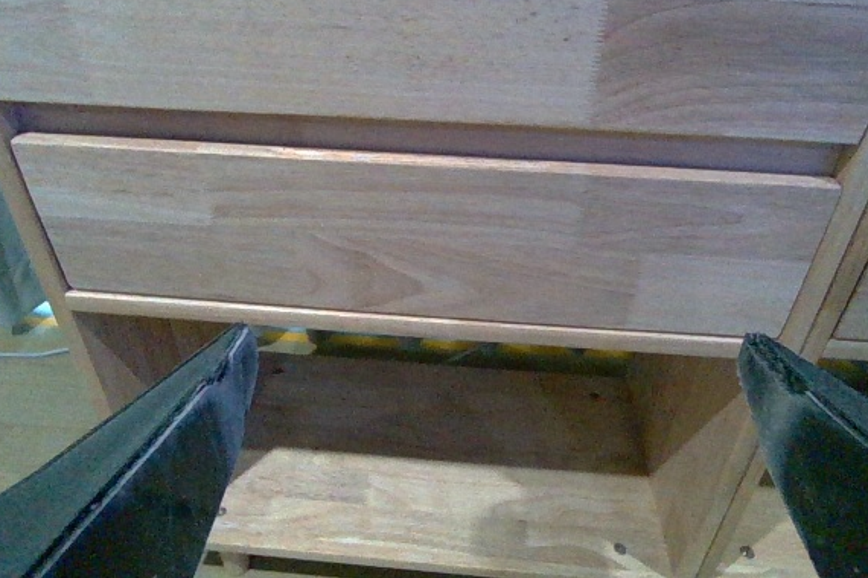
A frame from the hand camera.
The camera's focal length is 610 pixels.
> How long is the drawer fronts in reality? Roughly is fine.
Best guess, 541 mm.
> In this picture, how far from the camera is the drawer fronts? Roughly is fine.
Around 419 mm.
